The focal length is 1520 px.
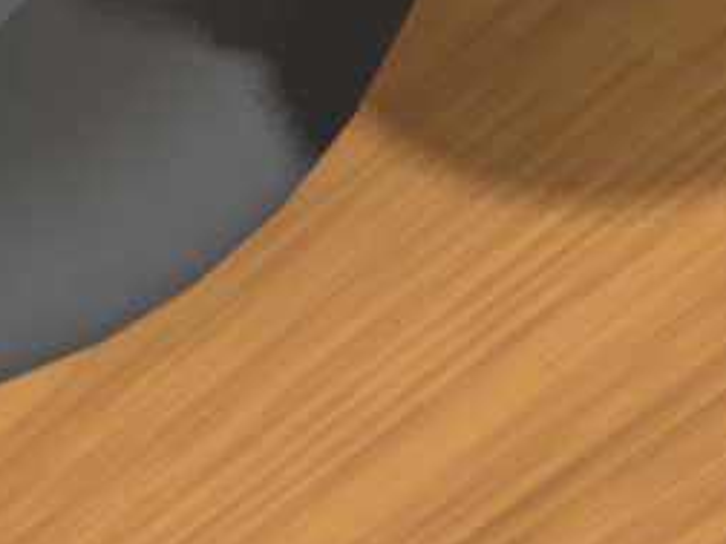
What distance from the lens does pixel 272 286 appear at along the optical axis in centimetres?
18.6

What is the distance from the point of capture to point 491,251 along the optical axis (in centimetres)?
18.5

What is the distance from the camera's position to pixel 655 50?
0.172m

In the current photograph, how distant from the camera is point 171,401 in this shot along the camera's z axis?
194 millimetres
